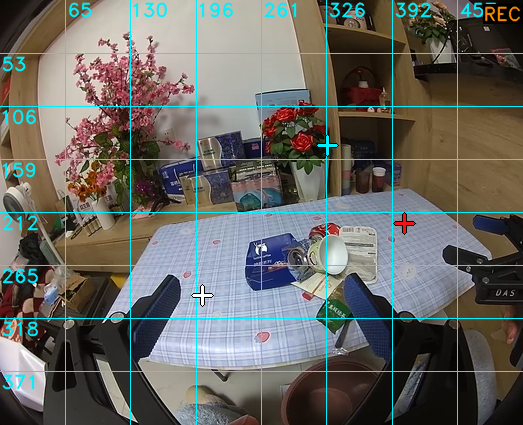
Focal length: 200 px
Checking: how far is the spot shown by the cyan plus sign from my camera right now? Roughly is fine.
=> 30 inches
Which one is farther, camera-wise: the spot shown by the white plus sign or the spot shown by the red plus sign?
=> the spot shown by the red plus sign
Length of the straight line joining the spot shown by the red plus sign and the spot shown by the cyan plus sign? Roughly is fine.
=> 17 inches
